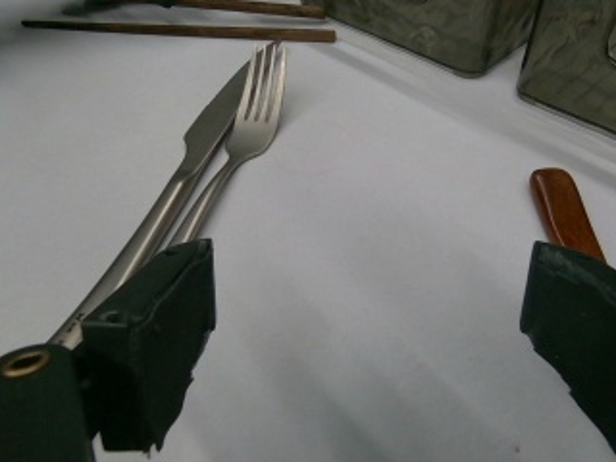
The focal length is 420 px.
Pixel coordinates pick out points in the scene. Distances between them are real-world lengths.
> Tell me how far it is between the spot at pixel (274, 328) and the spot at pixel (91, 31).
295 millimeters
> Distance of the spot at pixel (210, 25) relative to the spot at pixel (289, 324)?
239 millimeters
> Is the steel knife seen at (208, 129) less than 100 millimeters from the camera?
No
